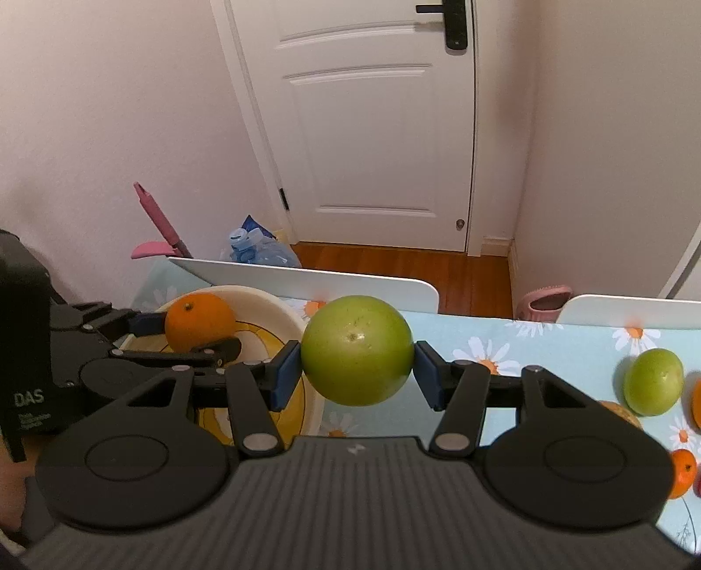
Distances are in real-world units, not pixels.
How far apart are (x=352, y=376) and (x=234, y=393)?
0.049 meters

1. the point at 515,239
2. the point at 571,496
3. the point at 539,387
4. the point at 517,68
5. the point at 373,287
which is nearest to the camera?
the point at 571,496

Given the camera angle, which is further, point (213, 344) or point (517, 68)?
point (517, 68)

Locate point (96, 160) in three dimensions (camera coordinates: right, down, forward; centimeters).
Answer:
(-59.3, -25.7, 54.4)

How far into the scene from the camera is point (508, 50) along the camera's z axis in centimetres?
70.0

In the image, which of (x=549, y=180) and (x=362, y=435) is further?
(x=549, y=180)

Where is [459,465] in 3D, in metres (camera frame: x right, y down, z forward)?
(0.019, 0.035, 0.050)

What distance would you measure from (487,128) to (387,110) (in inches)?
12.99

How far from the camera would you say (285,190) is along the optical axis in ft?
4.278

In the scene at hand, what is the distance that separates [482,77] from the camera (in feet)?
2.596

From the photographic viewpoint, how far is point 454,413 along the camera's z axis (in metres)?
0.068

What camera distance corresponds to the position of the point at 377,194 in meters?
1.219

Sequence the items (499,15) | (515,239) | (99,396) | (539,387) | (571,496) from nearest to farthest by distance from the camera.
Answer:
(571,496) → (539,387) → (99,396) → (499,15) → (515,239)

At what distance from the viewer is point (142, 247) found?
46.8 cm

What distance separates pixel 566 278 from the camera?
24.00 inches

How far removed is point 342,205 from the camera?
1302 mm

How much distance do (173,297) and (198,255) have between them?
29.87 inches

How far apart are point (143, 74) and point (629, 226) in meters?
1.084

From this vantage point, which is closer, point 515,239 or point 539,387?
point 539,387

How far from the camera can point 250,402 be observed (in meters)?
0.074

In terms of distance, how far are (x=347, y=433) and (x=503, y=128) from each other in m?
1.010

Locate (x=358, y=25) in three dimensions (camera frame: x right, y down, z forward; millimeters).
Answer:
(11, -727, 764)

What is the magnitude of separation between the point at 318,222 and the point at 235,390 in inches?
53.04
